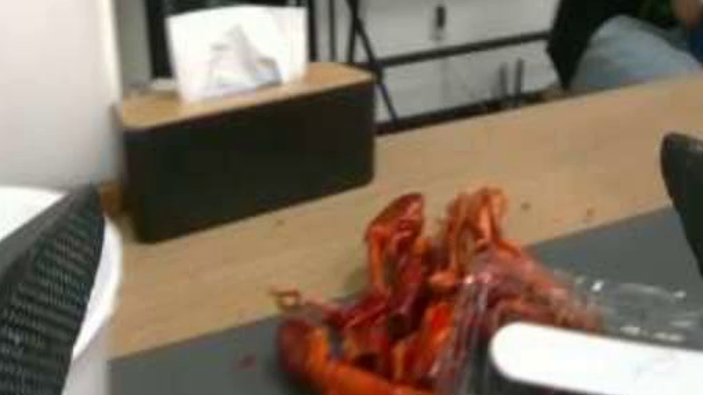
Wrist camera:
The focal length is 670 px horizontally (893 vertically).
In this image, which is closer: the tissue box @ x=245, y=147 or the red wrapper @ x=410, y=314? the red wrapper
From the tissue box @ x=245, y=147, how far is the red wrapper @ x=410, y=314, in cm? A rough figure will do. 21 centimetres
